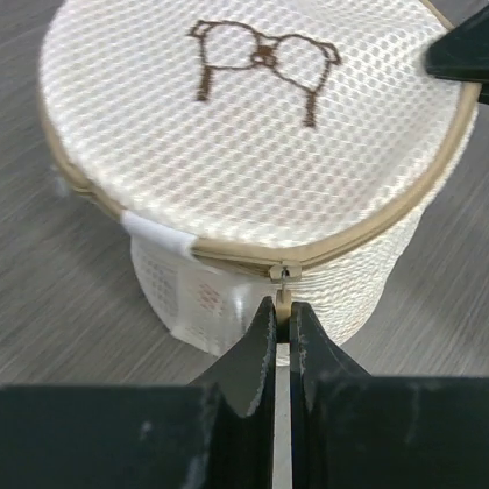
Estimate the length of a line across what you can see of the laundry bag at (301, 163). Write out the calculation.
Real size ≈ 13.8 cm
Endpoints: (56, 163), (455, 163)
Size in pixels = 455 − 56 = 399 px
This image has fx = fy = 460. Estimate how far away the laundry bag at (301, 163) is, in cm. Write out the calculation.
Depth = focal length × real size / size in pixels = 460 × 13.8 / 399 = 15.9 cm
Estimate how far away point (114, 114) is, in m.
0.152
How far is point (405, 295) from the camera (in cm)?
33.1
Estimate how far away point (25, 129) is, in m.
0.292
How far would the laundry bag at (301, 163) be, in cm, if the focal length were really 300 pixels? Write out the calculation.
Depth = focal length × real size / size in pixels = 300 × 13.8 / 399 = 10.4 cm
